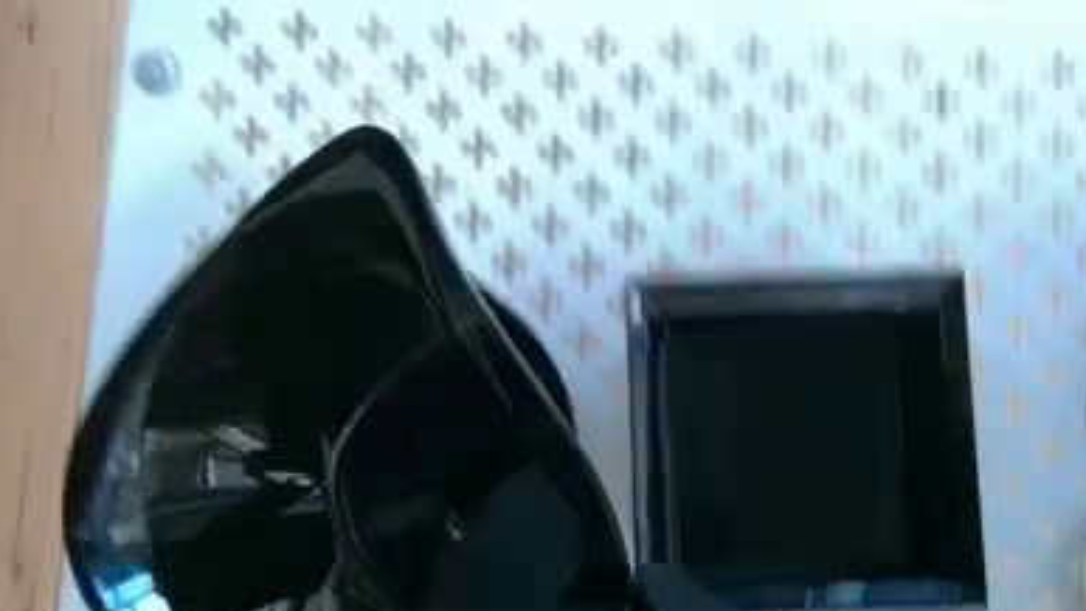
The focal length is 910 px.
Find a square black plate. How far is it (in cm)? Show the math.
Position in the image: (803, 440)
Endpoints: (634, 445), (974, 436)
Size in pixels = √((974 - 634)² + (445 - 436)²) = 340 px
Real size ≈ 6.3 cm
Distance from the camera = focal length · real size / size in pixels = 910 · 6.3 / 340 = 16.9 cm
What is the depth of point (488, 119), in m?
0.192
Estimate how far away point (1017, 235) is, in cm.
18.9
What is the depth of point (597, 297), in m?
0.189
